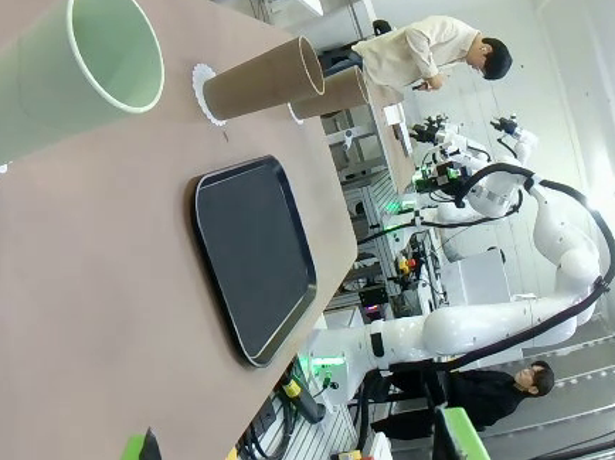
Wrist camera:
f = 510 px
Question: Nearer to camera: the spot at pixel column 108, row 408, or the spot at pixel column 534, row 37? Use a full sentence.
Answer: Between the spot at pixel column 108, row 408 and the spot at pixel column 534, row 37, the lens is nearest to the spot at pixel column 108, row 408.

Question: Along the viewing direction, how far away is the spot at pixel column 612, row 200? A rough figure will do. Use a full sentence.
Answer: The distance from the camera to the spot at pixel column 612, row 200 is 404 centimeters.

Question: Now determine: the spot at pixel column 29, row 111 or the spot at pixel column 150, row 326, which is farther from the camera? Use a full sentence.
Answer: Comparing how far the spot at pixel column 29, row 111 and the spot at pixel column 150, row 326 are from the camera, the farther is the spot at pixel column 150, row 326.

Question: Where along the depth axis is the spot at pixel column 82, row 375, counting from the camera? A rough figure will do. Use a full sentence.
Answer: The distance from the camera to the spot at pixel column 82, row 375 is 38 centimeters.

